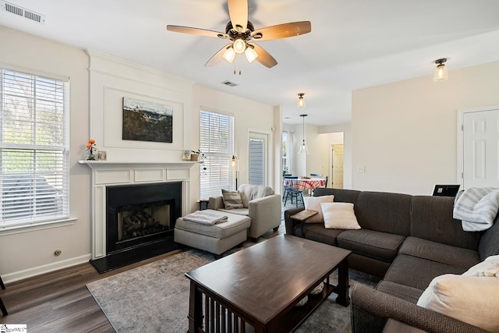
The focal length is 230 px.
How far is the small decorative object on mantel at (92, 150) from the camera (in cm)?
297.4
